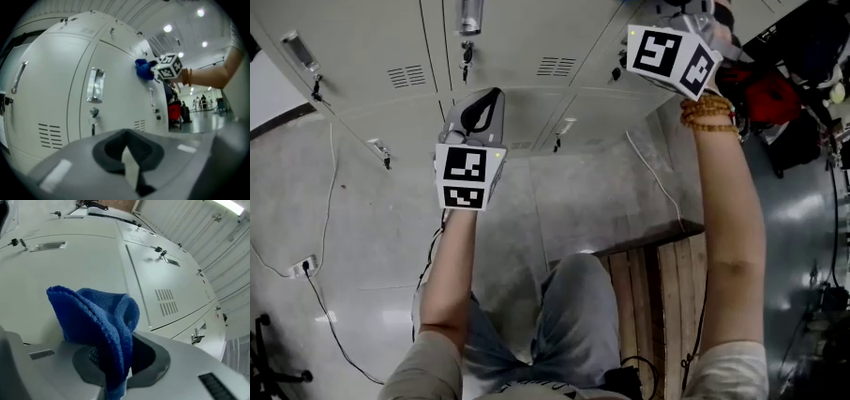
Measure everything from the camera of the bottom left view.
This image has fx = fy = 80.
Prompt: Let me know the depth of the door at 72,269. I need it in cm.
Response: 12.5 cm.

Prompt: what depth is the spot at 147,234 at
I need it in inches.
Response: 13.7 in.

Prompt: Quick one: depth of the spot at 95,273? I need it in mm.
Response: 140 mm.

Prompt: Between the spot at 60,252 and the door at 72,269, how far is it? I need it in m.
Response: 0.070 m.

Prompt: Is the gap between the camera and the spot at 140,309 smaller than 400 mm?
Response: Yes.

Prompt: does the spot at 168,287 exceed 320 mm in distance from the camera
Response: No.

